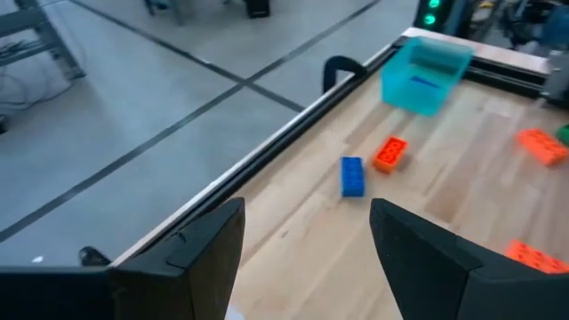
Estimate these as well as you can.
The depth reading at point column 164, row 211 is 153 centimeters.
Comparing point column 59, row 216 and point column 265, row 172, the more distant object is point column 59, row 216.
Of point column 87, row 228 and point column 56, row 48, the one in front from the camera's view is point column 87, row 228.
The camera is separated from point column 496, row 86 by 58 centimeters.
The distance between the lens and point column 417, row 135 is 51 centimeters.
